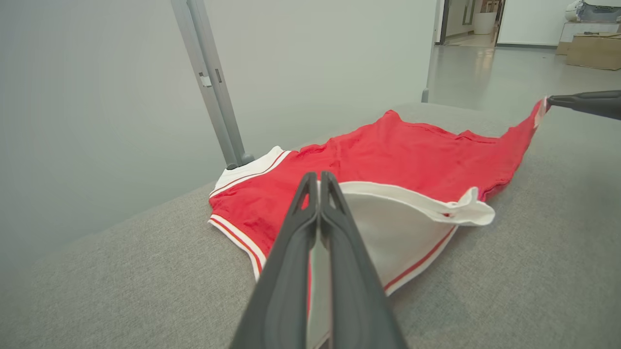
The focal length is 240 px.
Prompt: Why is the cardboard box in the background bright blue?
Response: It isn't blue; it's brown.

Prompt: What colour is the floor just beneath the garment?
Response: Grey

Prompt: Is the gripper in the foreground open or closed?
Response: Closed, or very nearly so

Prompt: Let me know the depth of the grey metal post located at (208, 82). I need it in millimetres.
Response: 609

